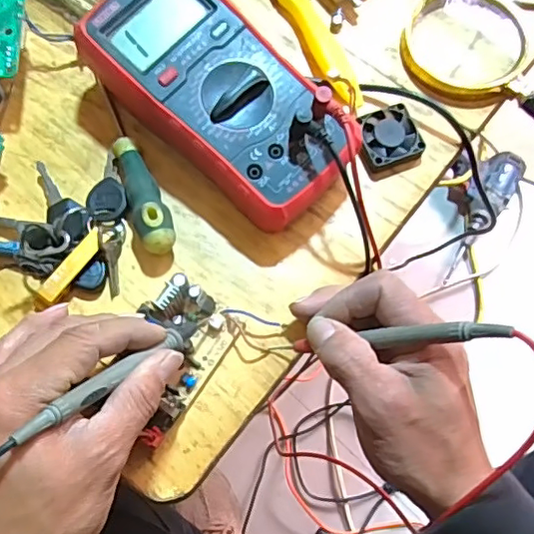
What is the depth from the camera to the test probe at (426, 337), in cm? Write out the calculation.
Edge pixels: (365, 340), (512, 327)
True size across the view: about 8.1 cm
Size in the image = sqrt((512 - 365)^2 + (340 - 327)^2) = 148 px
Focal length: about 570 px
Distance from the camera = focal length * true size / size in the image = 570 * 8.1 / 148 = 31.2 cm
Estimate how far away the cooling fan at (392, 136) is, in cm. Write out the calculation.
Edge pixels: (377, 109), (401, 170)
True size across the view: about 4.5 cm
Size in the image = sqrt((401 - 377)^2 + (170 - 109)^2) = 66 px
Distance from the camera = focal length * true size / size in the image = 570 * 4.5 / 66 = 38.9 cm
